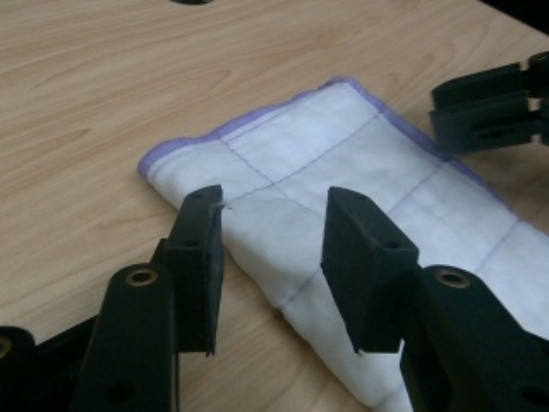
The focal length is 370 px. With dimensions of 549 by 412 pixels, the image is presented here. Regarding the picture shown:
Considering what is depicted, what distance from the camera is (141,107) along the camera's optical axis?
0.205 m

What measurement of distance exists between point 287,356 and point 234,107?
142 mm

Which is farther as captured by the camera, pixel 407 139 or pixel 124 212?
pixel 407 139

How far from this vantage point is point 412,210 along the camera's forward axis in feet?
0.613

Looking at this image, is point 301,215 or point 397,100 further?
point 397,100

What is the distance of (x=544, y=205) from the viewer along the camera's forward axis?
0.220m

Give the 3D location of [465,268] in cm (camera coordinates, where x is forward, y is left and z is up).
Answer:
(17.1, -8.3, -2.7)

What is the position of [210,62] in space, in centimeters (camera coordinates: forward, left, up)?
(24.1, 4.3, 9.4)

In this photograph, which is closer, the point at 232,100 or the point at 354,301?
the point at 354,301

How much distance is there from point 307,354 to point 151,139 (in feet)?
0.423

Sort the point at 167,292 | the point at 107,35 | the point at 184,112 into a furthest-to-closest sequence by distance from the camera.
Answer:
the point at 107,35, the point at 184,112, the point at 167,292

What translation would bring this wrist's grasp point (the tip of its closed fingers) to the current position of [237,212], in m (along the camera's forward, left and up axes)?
(0.038, 0.015, 0.000)

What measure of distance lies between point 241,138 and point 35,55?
0.143 metres

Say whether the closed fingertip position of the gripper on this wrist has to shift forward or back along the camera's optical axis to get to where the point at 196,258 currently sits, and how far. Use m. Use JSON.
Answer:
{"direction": "back", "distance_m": 0.042}

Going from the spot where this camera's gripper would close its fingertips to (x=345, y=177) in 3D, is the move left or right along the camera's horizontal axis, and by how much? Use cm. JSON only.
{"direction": "right", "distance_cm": 3.6}

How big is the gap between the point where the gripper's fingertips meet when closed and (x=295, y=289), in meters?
0.036

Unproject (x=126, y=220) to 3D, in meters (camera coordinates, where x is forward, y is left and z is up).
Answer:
(0.161, 0.066, -0.007)

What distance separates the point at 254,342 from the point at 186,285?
0.080m

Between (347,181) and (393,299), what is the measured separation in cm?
11.9

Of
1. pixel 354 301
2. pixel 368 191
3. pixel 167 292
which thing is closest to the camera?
pixel 167 292

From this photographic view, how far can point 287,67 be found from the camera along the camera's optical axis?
0.254 metres

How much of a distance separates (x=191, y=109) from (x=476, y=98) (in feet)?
0.493

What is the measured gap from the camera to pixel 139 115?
0.200 meters

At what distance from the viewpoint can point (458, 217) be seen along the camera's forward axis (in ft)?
0.624

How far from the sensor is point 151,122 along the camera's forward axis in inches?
7.85

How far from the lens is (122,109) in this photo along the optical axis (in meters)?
0.201

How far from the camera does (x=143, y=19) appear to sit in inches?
10.14
